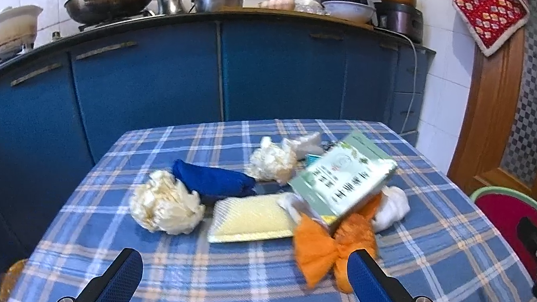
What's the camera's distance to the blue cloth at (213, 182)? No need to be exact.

24 centimetres.

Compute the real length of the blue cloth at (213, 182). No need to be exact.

8 centimetres.

